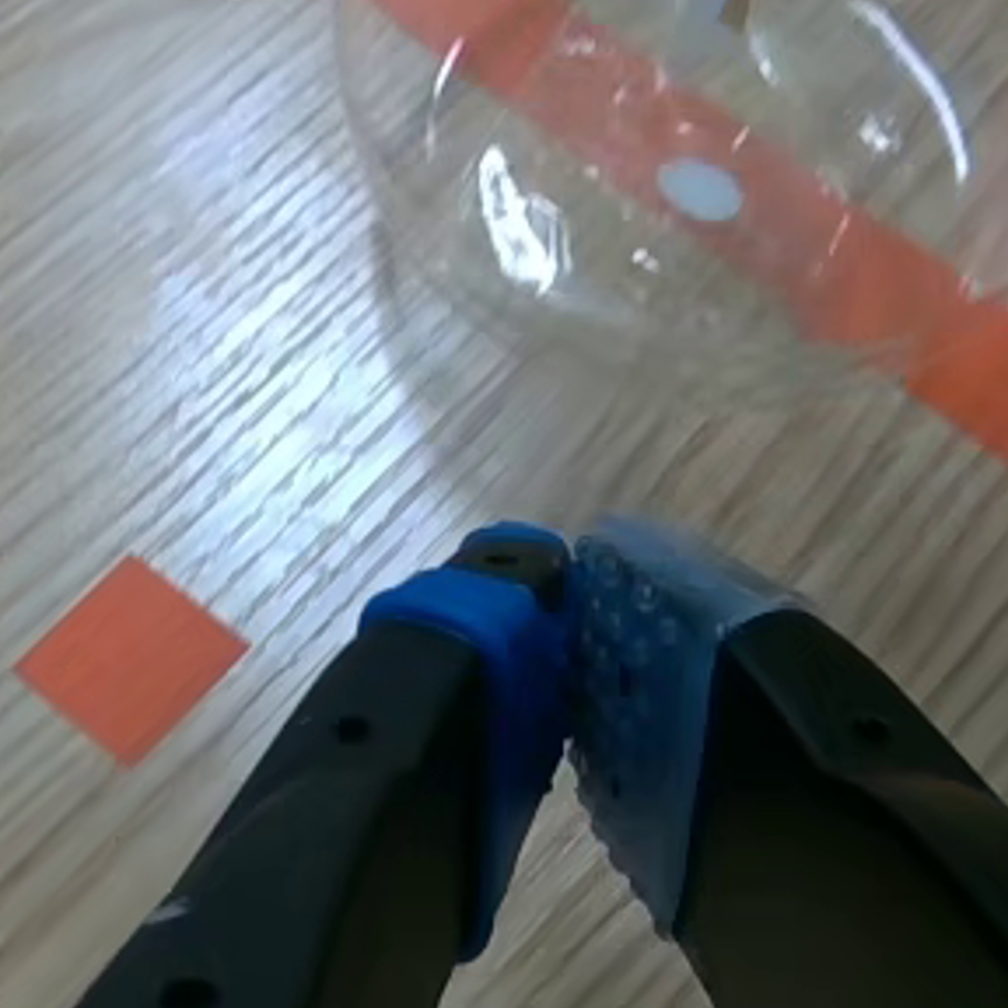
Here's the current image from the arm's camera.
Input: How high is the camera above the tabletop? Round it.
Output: 0.15 metres
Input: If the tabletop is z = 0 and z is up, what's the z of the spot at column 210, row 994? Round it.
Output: 0.08 metres
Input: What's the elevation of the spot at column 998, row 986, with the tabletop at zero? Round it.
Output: 0.08 metres
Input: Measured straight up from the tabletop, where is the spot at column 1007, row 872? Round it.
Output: 0.08 metres
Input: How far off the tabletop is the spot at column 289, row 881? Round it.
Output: 0.07 metres
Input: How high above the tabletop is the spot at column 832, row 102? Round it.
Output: 0.00 metres
